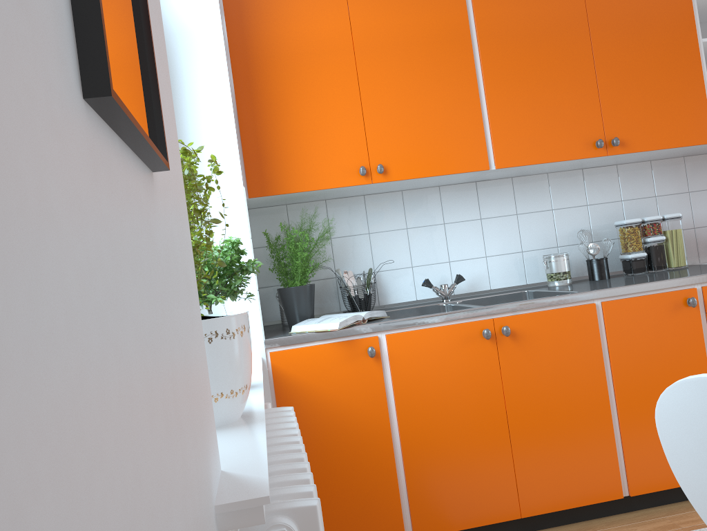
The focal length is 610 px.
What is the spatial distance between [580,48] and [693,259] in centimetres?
126

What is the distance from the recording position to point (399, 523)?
2.21m

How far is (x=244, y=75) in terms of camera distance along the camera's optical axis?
2.51m

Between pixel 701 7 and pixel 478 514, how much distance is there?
8.51 ft

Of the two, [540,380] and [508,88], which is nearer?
[540,380]

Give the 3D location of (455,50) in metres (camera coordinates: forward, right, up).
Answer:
(2.63, 0.52, 0.89)

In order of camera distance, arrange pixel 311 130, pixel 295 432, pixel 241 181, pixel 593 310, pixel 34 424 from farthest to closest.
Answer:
pixel 311 130, pixel 593 310, pixel 241 181, pixel 295 432, pixel 34 424

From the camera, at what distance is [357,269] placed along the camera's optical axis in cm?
291

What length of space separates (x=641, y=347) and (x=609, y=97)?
1117mm

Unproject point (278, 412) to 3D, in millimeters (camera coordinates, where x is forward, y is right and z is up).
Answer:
(1568, -145, -393)

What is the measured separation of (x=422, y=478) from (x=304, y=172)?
4.18 feet

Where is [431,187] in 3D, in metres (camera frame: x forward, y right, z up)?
(2.97, 0.47, 0.34)

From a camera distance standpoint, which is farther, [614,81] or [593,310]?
[614,81]

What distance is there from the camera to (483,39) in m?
2.65

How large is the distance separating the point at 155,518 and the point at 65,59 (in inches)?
11.6

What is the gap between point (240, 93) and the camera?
8.23ft

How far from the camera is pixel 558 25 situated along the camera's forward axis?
270 cm

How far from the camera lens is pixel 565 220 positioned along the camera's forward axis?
3047 mm

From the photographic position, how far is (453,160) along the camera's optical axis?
261cm

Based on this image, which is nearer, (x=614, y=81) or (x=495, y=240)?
(x=614, y=81)

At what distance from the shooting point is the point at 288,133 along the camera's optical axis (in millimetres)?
2527

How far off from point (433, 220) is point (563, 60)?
2.98 ft

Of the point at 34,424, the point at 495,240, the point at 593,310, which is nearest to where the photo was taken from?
the point at 34,424
